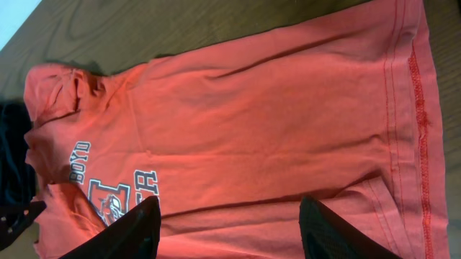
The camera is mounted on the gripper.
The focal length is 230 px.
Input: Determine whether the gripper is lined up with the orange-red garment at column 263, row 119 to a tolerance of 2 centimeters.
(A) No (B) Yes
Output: A
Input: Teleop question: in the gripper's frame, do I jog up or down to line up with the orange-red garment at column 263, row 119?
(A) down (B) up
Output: A
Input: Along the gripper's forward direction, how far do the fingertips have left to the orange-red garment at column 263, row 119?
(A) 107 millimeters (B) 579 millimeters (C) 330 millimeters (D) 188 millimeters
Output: D
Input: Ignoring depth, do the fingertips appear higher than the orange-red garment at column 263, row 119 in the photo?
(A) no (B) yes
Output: A
